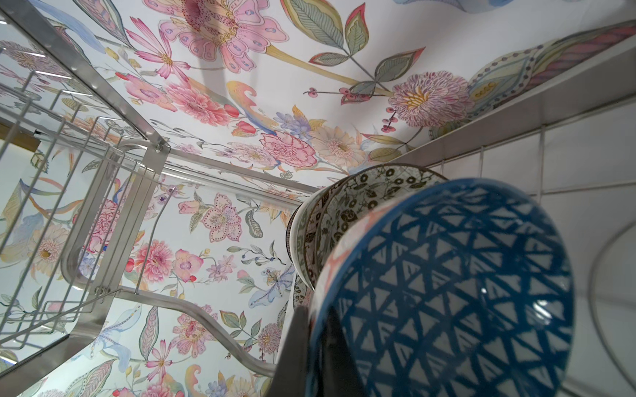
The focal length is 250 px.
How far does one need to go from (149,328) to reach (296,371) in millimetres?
985

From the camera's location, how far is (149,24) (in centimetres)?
26.4

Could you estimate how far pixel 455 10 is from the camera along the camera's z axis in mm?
183

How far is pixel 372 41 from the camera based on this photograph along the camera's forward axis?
0.227 m

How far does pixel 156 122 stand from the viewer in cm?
53.5

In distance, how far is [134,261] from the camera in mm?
818

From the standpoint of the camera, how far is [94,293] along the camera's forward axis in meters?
0.296

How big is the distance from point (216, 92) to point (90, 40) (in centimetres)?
16.8

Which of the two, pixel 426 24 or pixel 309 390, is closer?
pixel 309 390

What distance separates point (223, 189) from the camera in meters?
0.915

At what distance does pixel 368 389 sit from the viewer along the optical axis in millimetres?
120

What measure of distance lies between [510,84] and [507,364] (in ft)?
0.716

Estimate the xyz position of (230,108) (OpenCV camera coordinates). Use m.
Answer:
(-0.152, -0.147, 0.410)

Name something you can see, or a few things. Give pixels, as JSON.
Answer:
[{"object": "blue-lattice bowl", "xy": [444, 294]}]

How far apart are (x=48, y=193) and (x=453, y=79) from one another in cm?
115.3

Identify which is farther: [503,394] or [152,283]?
[152,283]

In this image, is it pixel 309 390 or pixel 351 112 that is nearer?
pixel 309 390

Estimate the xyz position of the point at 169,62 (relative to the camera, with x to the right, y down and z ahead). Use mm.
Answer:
(-207, -178, 322)
